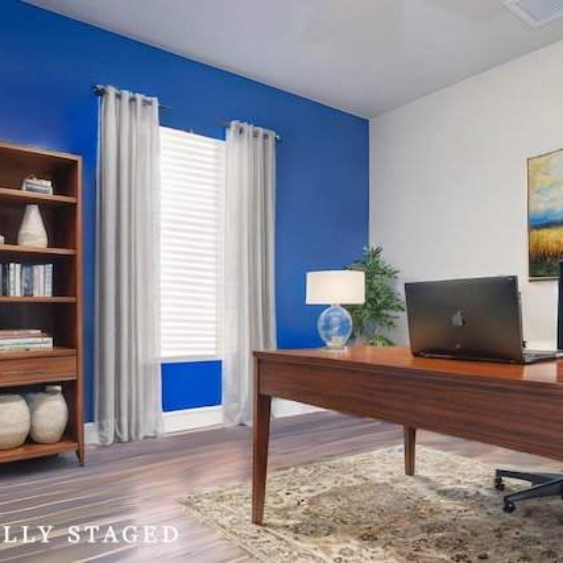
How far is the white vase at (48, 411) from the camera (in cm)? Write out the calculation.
Edge pixels: (50, 385), (48, 444)
Actual size ≈ 34.4 cm
Size in pixels = √((50 − 48)² + (444 − 385)²) = 59 px
Focal length ≈ 530 px
Distance = focal length × actual size ÷ size in pixels = 530 × 34.4 ÷ 59 = 309.0 cm
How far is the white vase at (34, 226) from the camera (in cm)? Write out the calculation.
Edge pixels: (32, 204), (32, 247)
Actual size ≈ 25.9 cm
Size in pixels = 247 − 204 = 43 px
Distance = focal length × actual size ÷ size in pixels = 530 × 25.9 ÷ 43 = 319.2 cm
